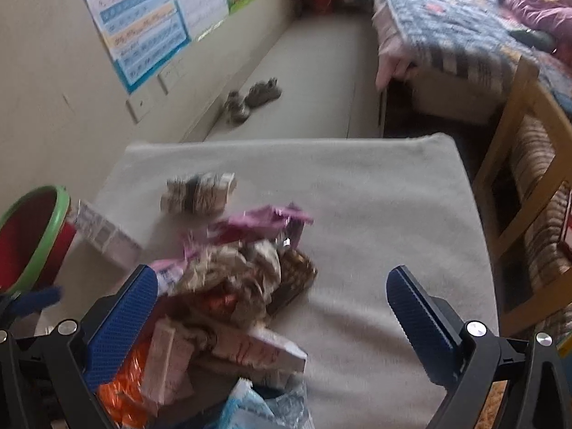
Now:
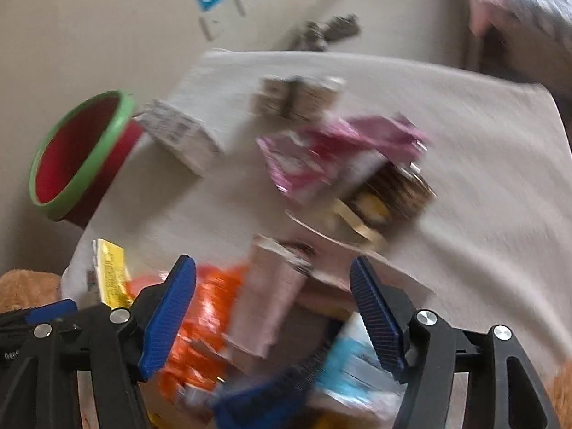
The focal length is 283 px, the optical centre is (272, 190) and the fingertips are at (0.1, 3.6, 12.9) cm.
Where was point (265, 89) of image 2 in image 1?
[170, 191]
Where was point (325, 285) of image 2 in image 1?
[220, 358]
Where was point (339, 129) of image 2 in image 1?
[233, 222]
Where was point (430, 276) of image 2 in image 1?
[320, 338]
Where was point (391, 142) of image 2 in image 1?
[278, 229]
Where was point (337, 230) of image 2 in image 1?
[231, 312]
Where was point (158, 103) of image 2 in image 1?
[85, 207]
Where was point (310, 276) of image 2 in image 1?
[211, 352]
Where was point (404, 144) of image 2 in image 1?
[289, 228]
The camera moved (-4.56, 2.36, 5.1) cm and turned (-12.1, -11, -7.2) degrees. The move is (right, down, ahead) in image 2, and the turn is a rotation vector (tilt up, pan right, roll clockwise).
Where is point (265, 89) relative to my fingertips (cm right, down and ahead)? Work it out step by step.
Same point in image 1: (170, 191)
Lens distortion: too large to triangulate
Estimated depth ~ 27.5 cm
Right of the camera ~ -0.8 cm
Down from the camera ~ -10.3 cm
Offset = (right, down, depth) - fingertips = (-0.8, -10.3, 27.5) - (0.1, 3.6, 12.9) = (-0.9, -13.9, 14.6) cm
Between the fingers? no
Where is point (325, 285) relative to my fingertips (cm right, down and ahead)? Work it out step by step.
Same point in image 1: (220, 358)
Lens distortion: too large to triangulate
Estimated depth ~ 16.9 cm
Right of the camera ~ 3.3 cm
Down from the camera ~ 6.0 cm
Offset = (right, down, depth) - fingertips = (3.3, 6.0, 16.9) - (0.1, 3.6, 12.9) = (3.2, 2.4, 4.0) cm
Between the fingers? no
